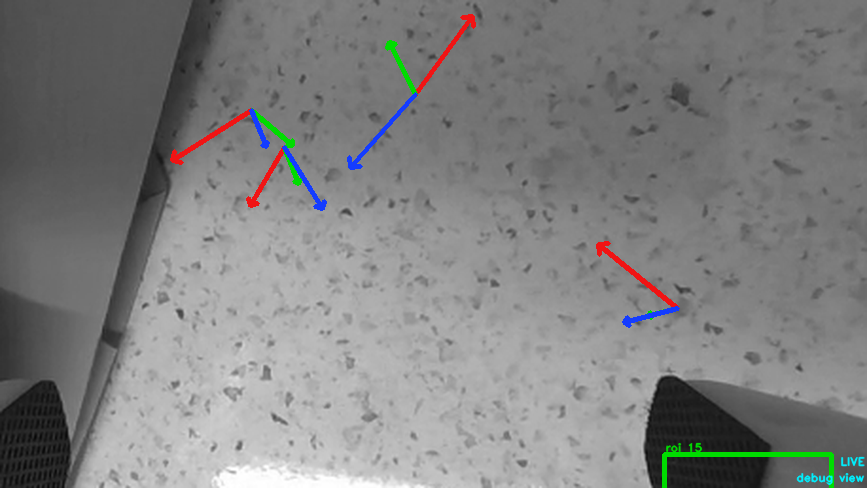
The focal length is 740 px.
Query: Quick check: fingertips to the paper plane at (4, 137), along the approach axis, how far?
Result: 8.6 centimeters
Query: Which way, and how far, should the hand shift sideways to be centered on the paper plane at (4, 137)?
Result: 8.2 centimeters left
